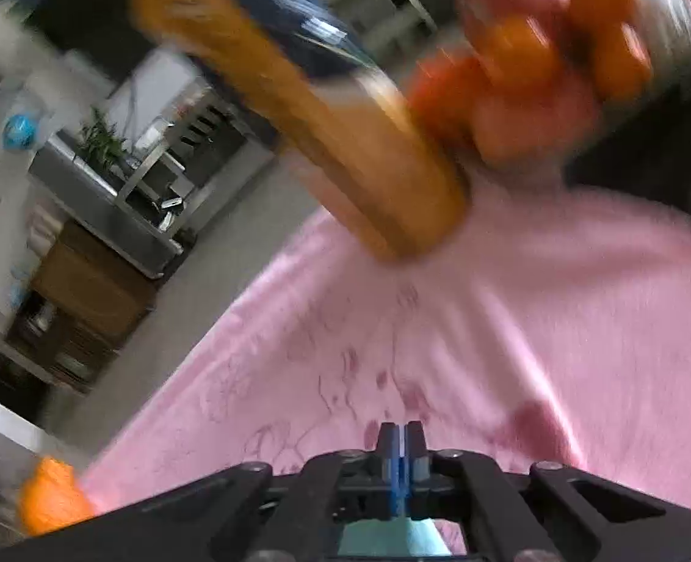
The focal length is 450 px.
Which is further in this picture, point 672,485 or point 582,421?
point 582,421

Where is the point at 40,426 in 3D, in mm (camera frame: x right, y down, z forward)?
(-2539, 1084, 2970)

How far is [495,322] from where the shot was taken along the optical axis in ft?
0.70

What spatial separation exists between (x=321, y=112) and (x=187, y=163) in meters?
2.01

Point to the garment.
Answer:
(390, 537)

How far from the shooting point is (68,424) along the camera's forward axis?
90.63 inches

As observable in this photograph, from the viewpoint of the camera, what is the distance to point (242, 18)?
196 mm

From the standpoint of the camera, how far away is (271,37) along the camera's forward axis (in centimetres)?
20.4

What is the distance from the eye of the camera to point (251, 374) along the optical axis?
0.34 m

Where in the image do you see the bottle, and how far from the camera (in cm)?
(298, 103), 22.6 cm

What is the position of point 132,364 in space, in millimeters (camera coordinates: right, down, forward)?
(-997, 358, 1921)

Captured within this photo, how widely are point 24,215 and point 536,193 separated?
254.6 cm

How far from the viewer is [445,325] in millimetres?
237

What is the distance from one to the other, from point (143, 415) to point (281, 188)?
1.47 meters

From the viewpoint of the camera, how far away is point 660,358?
145 mm

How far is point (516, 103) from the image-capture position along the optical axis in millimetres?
219

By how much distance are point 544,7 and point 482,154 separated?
9.8cm

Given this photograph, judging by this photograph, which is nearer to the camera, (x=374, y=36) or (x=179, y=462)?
(x=179, y=462)

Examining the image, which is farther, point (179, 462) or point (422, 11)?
point (422, 11)
